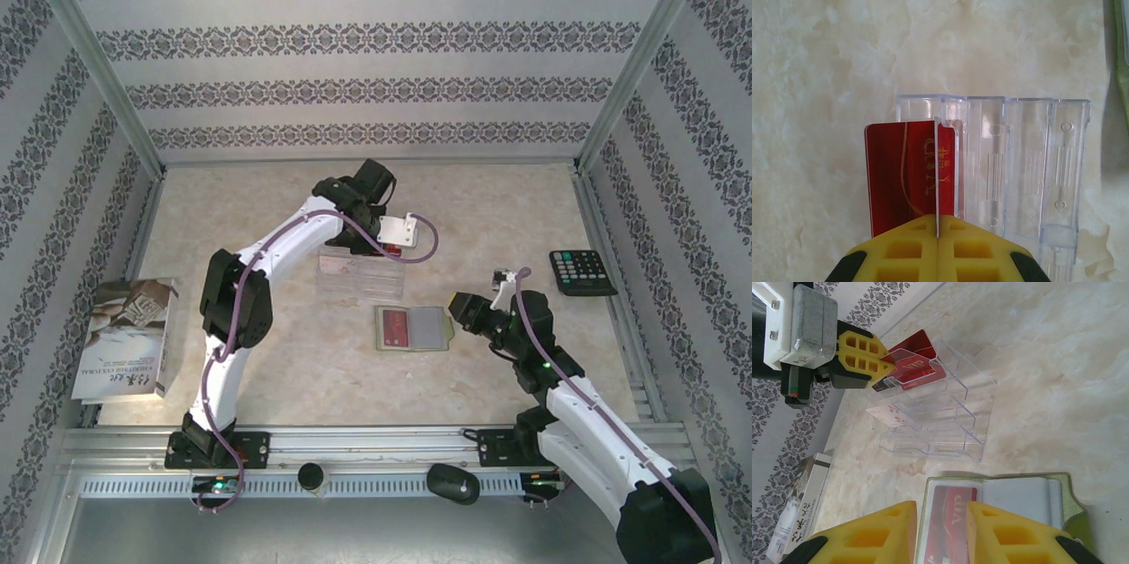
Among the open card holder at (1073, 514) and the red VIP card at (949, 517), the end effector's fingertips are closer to the open card holder.
